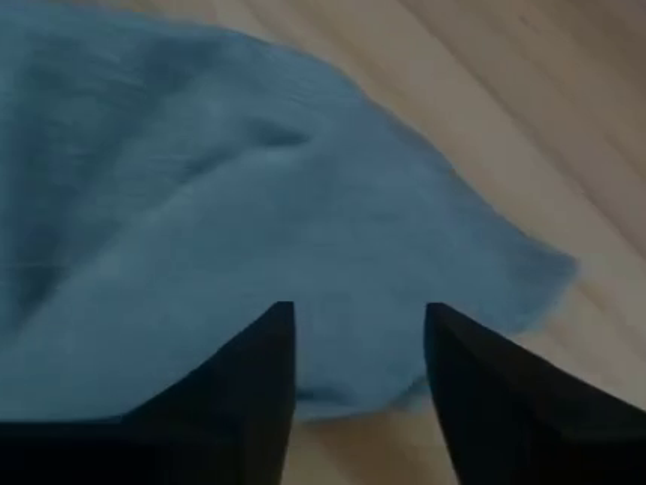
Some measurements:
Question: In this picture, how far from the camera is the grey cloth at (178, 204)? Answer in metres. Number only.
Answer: 0.169

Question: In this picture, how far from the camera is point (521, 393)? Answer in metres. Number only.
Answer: 0.066

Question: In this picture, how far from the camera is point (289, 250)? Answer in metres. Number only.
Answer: 0.169

